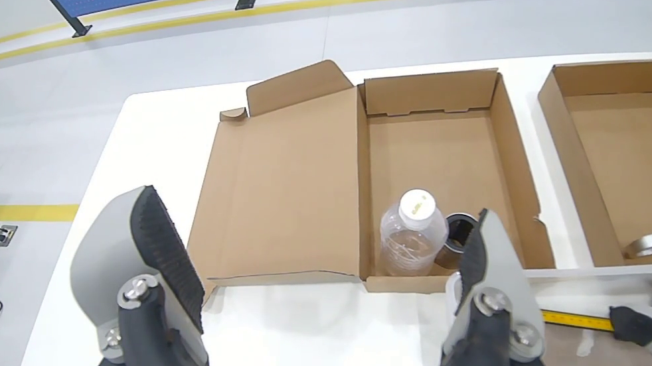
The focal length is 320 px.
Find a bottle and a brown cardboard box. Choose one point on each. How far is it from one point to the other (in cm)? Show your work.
Bottle: at (415, 229), depth ≈ 28.4 cm
Brown cardboard box: at (305, 171), depth ≈ 47.0 cm
Gap in the image plane ≈ 13.2 cm
Depth gap = 47.0 - 28.4 = 18.6 cm
Total distance = √(gap in the image plane² + depth gap²) = √(13.2² + 18.6²) = 22.8 cm
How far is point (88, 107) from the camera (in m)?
1.944
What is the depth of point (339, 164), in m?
0.452
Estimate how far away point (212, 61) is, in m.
1.993
